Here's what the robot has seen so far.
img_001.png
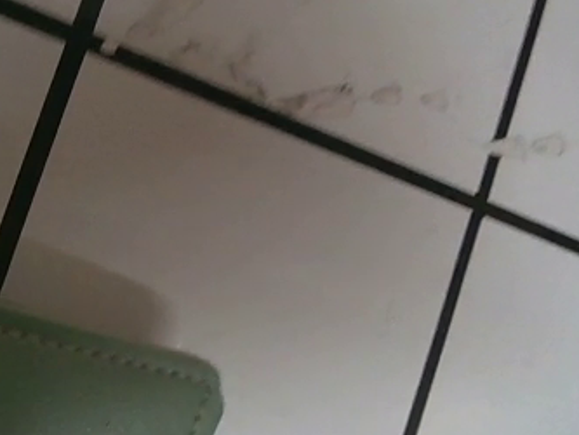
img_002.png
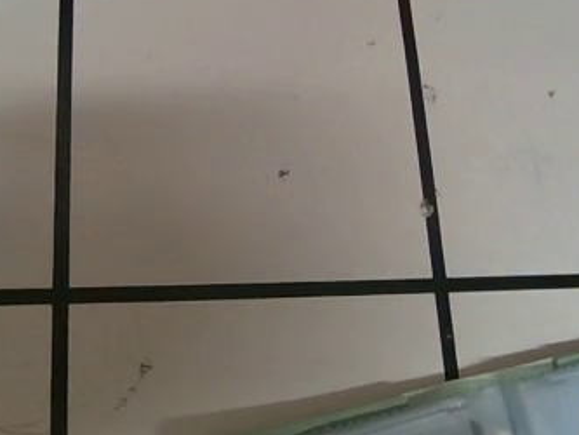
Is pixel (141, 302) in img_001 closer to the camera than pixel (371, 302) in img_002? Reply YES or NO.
YES
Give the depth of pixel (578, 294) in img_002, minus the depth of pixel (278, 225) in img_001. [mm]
54 millimetres
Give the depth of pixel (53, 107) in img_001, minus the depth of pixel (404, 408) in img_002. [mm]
-56 millimetres
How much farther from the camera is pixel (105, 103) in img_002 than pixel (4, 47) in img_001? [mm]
61 millimetres
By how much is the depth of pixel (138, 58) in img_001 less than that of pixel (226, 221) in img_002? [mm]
51 millimetres
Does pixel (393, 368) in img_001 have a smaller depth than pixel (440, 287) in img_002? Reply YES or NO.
YES
